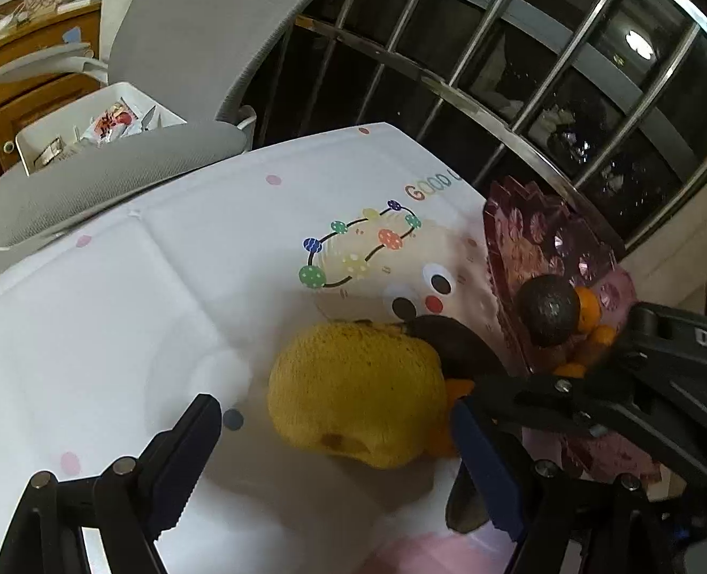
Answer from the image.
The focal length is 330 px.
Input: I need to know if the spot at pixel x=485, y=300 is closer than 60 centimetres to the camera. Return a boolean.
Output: True
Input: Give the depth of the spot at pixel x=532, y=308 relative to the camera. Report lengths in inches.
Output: Looks like 8.3 inches.
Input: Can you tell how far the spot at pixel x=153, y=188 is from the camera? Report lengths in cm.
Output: 20.2 centimetres or so.
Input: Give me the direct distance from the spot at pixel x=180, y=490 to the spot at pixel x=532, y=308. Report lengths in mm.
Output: Straight line: 229 millimetres.
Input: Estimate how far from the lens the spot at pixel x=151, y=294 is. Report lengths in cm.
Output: Roughly 16.0 centimetres from the viewpoint.
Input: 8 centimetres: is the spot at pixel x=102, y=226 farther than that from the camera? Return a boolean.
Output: True
